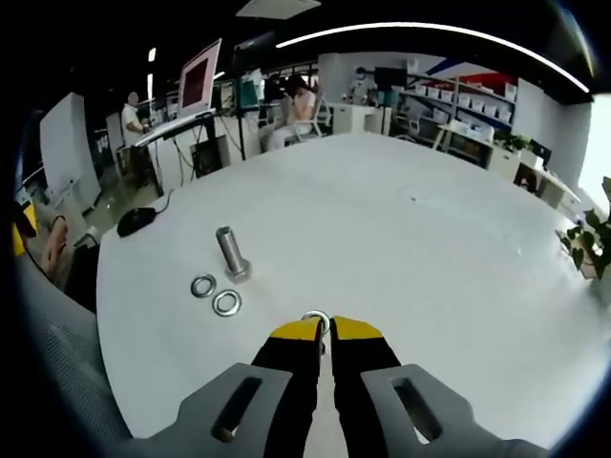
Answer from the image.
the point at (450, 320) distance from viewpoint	17 cm
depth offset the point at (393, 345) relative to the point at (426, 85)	-348 cm
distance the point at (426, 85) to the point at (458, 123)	265 cm
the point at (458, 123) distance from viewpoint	215 cm
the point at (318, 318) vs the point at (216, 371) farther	the point at (216, 371)
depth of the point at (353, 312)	19 cm
